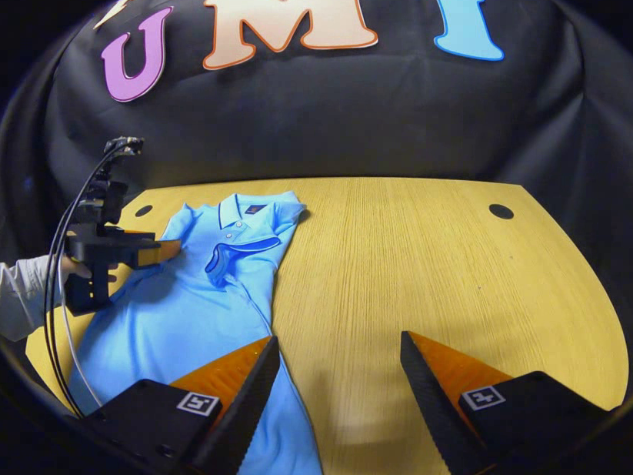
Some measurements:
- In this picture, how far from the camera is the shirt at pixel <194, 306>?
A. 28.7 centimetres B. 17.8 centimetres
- A
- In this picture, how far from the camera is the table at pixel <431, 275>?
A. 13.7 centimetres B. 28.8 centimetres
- B
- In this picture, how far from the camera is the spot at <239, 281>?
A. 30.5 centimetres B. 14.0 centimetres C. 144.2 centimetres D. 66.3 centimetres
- A
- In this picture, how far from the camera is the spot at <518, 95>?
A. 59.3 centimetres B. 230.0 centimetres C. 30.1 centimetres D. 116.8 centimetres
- C
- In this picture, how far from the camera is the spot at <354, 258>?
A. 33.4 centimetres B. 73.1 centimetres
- A
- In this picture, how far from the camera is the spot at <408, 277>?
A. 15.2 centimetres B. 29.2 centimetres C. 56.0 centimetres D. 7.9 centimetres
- B
